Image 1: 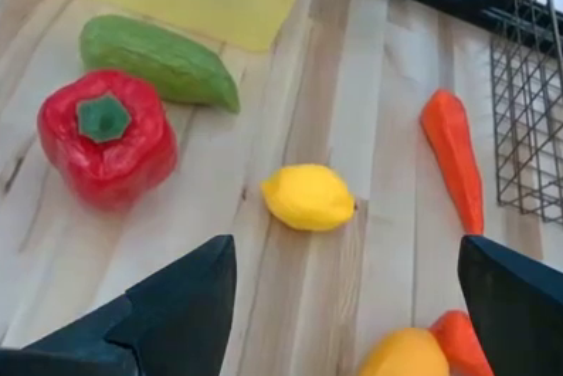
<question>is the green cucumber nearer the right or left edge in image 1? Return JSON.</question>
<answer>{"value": "left"}</answer>
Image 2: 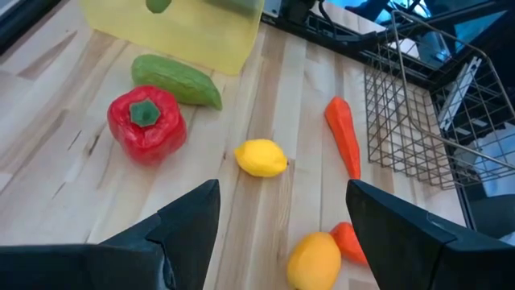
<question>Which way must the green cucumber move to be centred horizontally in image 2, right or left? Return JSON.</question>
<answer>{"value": "right"}</answer>
